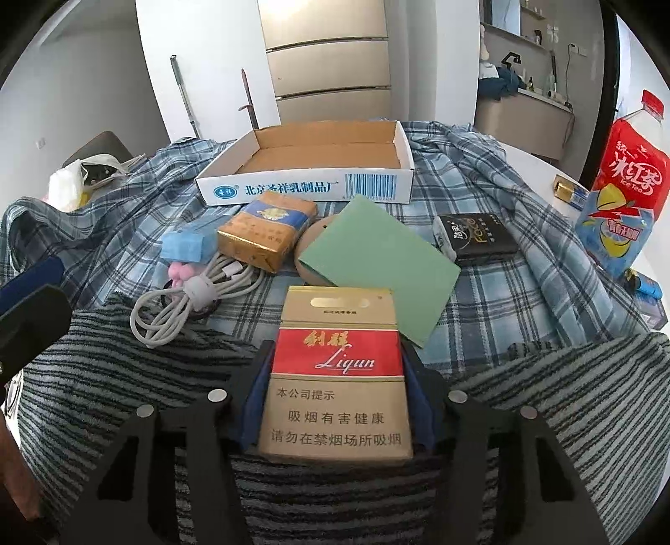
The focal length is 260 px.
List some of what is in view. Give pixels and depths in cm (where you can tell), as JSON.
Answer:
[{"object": "blue sponge block", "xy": [186, 247], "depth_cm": 16.9}, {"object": "red iced-tea bottle", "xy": [624, 189]}, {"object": "cardboard tray", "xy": [306, 187], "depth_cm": 24.7}, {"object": "round tan disc", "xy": [308, 247]}, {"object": "grey striped towel", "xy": [126, 377], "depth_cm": 11.0}, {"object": "coiled white cable", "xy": [184, 302]}]

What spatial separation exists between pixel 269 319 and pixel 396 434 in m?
0.12

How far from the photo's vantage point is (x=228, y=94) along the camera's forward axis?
1.24 meters

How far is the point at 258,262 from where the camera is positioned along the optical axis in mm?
182

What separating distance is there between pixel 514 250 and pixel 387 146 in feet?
0.85

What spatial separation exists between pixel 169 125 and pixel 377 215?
6.472 ft

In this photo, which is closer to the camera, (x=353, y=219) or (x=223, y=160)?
(x=353, y=219)

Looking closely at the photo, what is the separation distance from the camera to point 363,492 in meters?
0.08

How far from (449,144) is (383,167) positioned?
10.8 centimetres

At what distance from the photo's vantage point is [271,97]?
1296mm

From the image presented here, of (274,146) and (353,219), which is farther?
(274,146)

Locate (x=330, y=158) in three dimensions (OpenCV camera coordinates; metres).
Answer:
(-0.006, -0.171, 0.335)

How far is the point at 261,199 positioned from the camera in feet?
0.71

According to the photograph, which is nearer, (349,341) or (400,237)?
(349,341)

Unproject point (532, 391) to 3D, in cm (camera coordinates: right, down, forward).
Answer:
(9.1, 5.1, 8.3)

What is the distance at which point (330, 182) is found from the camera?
0.24m

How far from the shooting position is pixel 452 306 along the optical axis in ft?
0.55

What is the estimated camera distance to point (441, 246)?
0.20m
